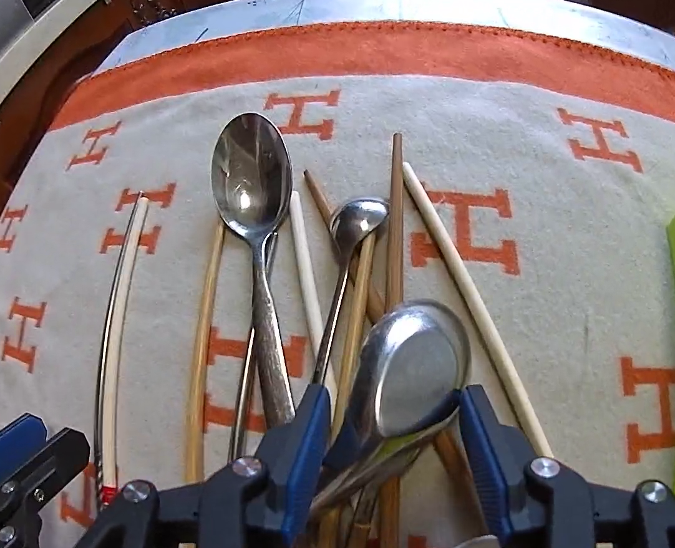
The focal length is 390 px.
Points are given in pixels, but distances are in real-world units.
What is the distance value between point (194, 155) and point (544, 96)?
21.1 centimetres

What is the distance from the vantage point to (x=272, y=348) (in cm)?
14.6

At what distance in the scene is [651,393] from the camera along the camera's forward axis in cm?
11.1

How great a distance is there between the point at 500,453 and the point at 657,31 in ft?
1.473

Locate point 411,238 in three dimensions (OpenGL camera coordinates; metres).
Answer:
(0.031, 0.015, -0.160)

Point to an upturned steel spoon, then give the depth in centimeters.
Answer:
(415, 365), 11.6 centimeters

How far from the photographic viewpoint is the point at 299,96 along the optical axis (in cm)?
21.4

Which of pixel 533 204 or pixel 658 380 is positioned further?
pixel 533 204

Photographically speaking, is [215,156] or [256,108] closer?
[215,156]

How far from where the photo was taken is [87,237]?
0.200 meters

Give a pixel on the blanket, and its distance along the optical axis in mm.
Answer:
[549,166], 165 mm

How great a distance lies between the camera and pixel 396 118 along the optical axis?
19.3cm

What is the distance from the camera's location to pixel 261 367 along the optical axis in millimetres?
144

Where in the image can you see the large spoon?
(251, 178)

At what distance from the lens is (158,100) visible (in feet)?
0.814

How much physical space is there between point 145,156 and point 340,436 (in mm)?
211

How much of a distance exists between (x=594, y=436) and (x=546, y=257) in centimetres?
7.8

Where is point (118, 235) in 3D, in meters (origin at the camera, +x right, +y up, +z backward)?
(-0.128, 0.024, -0.194)

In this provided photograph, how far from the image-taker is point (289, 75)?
0.746 ft

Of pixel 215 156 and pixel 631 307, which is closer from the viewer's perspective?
pixel 631 307
